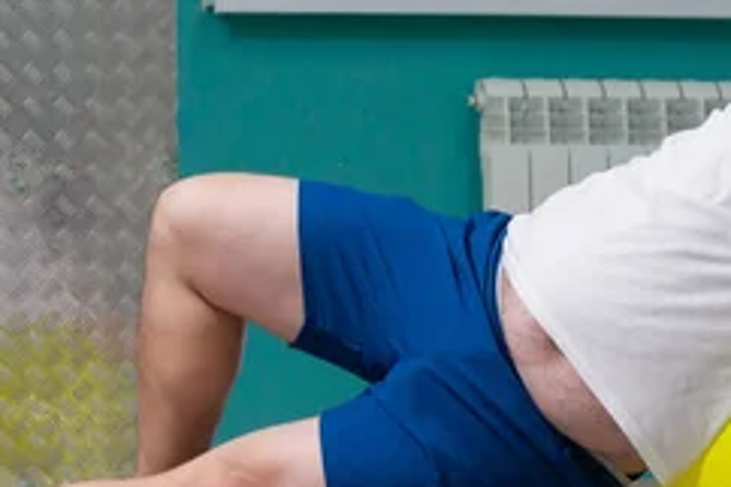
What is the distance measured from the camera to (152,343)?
20.5 feet

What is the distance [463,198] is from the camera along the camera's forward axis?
1009 centimetres

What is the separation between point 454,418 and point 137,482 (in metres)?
0.41

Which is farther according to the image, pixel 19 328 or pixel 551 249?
pixel 19 328

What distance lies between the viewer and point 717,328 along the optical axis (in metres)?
5.79

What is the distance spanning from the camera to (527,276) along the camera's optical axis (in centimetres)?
591

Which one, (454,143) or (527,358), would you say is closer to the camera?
(527,358)

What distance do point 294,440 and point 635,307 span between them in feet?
1.50

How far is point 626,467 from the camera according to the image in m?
6.03

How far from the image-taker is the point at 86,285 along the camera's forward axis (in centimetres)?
974

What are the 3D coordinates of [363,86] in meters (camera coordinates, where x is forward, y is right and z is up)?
(10.03, 0.00, 0.33)

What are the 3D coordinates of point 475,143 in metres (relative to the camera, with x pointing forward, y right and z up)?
(10.11, 0.23, 0.21)

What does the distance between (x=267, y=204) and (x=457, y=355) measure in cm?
38

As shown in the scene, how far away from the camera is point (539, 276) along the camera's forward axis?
5874 mm

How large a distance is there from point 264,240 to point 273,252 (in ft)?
0.06

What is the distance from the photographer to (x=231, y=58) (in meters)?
9.92

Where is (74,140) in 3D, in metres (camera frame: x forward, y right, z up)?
(9.77, -0.59, 0.21)

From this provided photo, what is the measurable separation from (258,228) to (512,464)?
0.48 metres

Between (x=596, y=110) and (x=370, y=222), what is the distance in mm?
3939

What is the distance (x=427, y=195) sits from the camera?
396 inches

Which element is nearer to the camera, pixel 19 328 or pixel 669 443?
pixel 669 443
